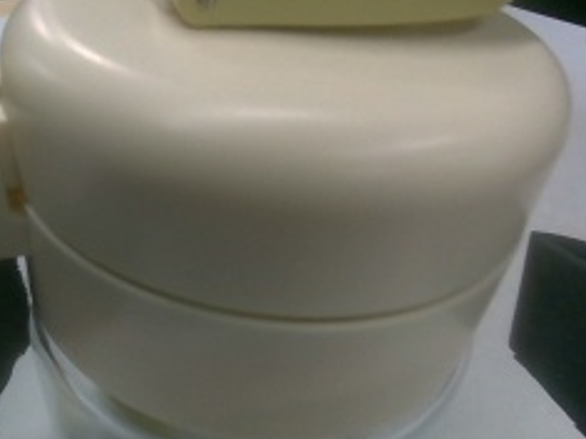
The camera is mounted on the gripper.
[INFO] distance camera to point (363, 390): 6.8 cm.
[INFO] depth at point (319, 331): 5.9 cm.
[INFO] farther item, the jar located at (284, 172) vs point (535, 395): Point (535, 395).
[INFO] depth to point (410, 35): 7.2 cm.
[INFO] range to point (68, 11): 5.9 cm.
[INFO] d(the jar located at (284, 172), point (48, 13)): 3.5 cm.
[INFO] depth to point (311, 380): 6.3 cm.
